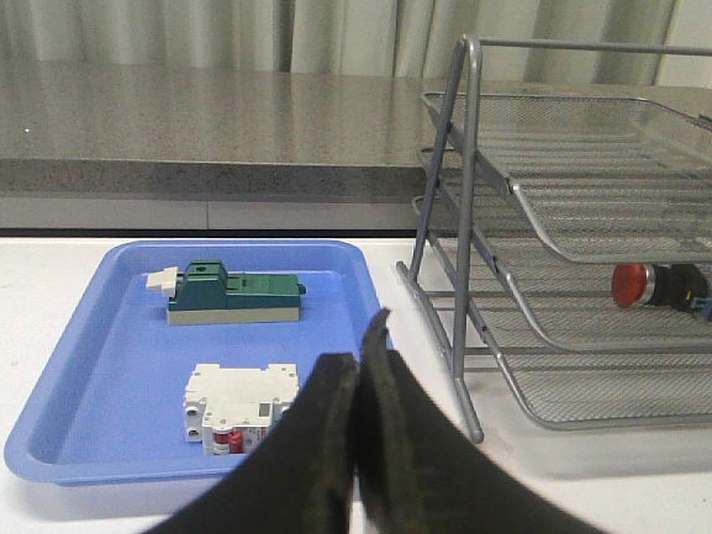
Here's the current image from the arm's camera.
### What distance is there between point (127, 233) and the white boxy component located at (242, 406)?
Around 37.0 centimetres.

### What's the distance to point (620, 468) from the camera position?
Around 43.5 centimetres.

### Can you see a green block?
Yes.

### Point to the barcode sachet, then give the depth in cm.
I can't spot any barcode sachet.

